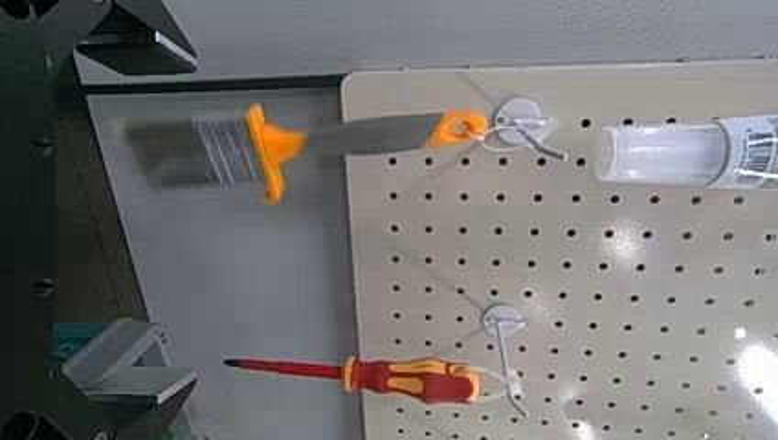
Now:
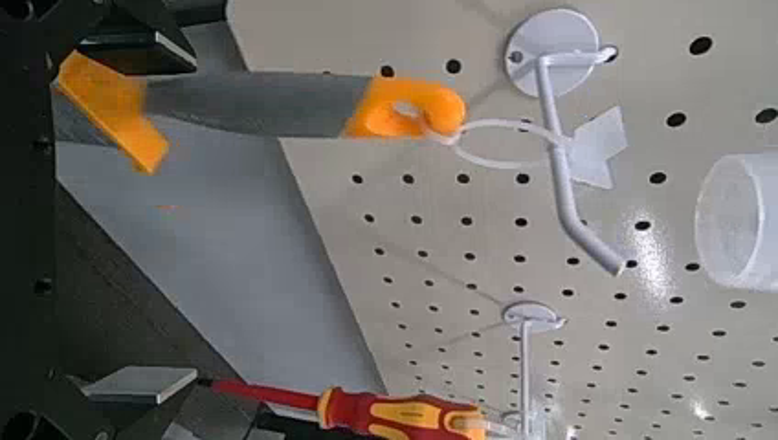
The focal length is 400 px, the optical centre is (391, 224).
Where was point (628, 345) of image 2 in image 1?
[571, 347]
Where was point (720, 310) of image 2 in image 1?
[624, 305]
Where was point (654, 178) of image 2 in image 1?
[573, 198]
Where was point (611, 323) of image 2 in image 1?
[559, 323]
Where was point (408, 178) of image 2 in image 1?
[428, 196]
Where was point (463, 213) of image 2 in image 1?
[461, 224]
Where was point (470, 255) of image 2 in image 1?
[462, 260]
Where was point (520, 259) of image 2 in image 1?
[496, 263]
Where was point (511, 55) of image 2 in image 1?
[498, 119]
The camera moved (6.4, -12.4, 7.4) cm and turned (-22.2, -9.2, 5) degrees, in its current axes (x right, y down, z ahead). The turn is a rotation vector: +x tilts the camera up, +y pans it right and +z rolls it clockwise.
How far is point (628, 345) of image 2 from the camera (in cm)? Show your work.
Same point in image 1: (571, 347)
Lens distortion: small
With the camera's turn undone = (571, 347) rotated by (22.2, 9.2, -5) degrees = (651, 172)
Disparity in y = 172 - 345 = -173 px
Pixels from centre = 172 - 224 = -52 px
Depth = (focal length × move down - pixels from centre × move ahead) / disparity = (400 × (-12.4) - (-52) × 7.4) / (-173) = (-4960 - (-384.8)) / (-173) = -4575.2 / (-173) = 26.4 cm
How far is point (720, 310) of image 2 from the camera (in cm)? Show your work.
Same point in image 1: (624, 305)
Lens distortion: small
With the camera's turn undone = (624, 305) rotated by (22.2, 9.2, -5) degrees = (722, 122)
Disparity in y = 122 - 310 = -188 px
Pixels from centre = 122 - 224 = -102 px
Depth = (focal length × move down - pixels from centre × move ahead) / disparity = (400 × (-12.4) - (-102) × 7.4) / (-188) = (-4960 - (-754.8)) / (-188) = -4205.2 / (-188) = 22.4 cm
